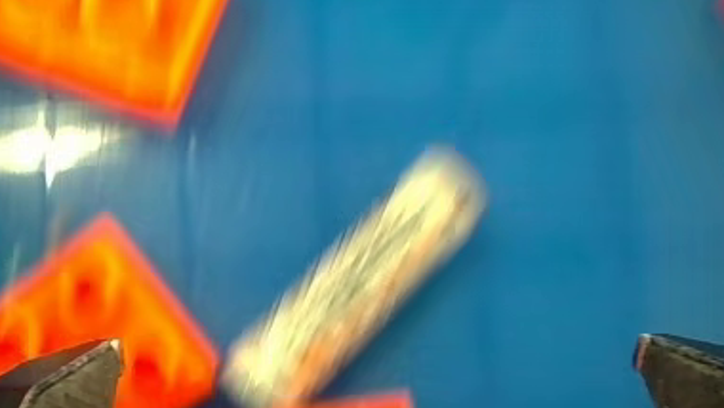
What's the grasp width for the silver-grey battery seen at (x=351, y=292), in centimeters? 1.6 cm.
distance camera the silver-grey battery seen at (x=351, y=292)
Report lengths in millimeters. 124 mm.
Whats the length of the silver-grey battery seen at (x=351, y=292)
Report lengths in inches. 2.3 in.
